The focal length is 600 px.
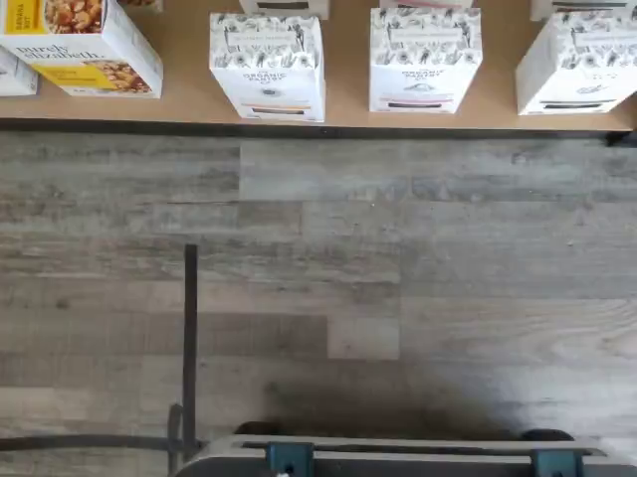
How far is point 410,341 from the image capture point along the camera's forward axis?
87.8 cm

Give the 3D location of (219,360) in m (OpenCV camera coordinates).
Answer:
(-0.160, 0.165, 0.895)

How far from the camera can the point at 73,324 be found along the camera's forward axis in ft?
2.997

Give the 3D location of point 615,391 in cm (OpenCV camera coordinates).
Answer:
(40.8, 20.0, 85.4)

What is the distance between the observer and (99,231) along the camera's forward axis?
3.033 feet

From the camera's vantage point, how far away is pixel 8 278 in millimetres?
926

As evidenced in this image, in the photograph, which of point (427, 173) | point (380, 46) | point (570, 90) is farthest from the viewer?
point (427, 173)

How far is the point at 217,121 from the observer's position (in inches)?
33.66

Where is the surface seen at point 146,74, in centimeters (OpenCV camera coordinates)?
(-23.8, -23.2, 79.8)

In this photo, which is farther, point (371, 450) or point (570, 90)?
point (570, 90)

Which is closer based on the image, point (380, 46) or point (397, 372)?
point (380, 46)

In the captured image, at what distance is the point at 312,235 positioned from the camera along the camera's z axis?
904mm

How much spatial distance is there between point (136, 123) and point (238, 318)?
321 mm

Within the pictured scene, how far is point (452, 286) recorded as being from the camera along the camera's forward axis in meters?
0.882

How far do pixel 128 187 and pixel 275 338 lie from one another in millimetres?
325

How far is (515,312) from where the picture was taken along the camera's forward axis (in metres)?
0.874

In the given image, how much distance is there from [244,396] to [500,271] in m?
0.418

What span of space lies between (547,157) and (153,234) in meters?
0.603

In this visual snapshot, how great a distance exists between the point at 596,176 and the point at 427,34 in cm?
38.7

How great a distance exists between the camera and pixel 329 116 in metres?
0.847

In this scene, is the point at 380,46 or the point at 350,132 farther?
the point at 350,132

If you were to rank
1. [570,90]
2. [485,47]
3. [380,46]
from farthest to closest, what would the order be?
[485,47] > [570,90] > [380,46]

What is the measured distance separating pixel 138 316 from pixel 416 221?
0.442m
